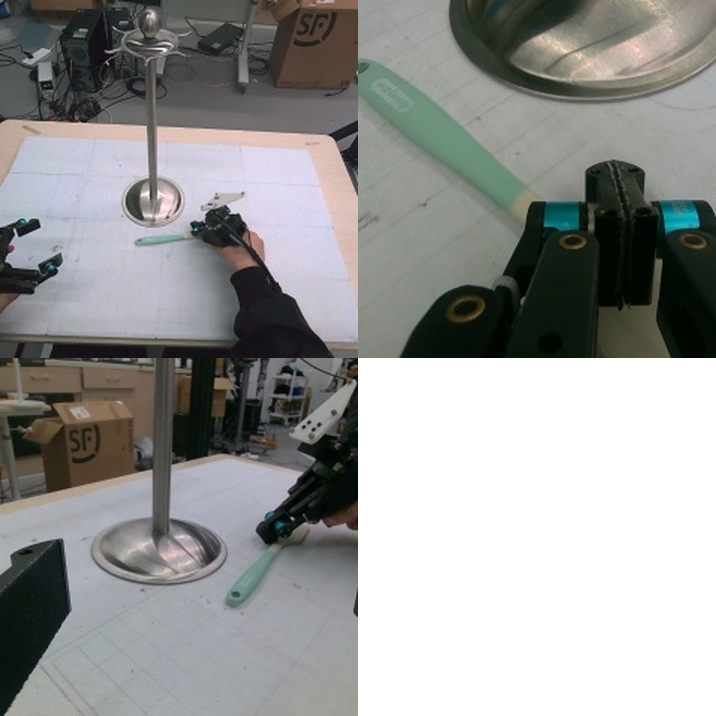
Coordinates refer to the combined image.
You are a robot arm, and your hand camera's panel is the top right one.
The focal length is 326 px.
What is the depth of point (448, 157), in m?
0.120
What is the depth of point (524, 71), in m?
0.139
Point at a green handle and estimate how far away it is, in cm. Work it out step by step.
Position in the image: (434, 135)
Endpoints: (429, 152), (454, 119)
Size in pixels = √((454 - 429)² + (152 - 119)²) = 41 px
Physical size ≈ 1.6 cm
Distance from the camera = focal length × physical size / size in pixels = 326 × 1.6 / 41 = 12.7 cm
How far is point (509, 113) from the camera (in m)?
0.131
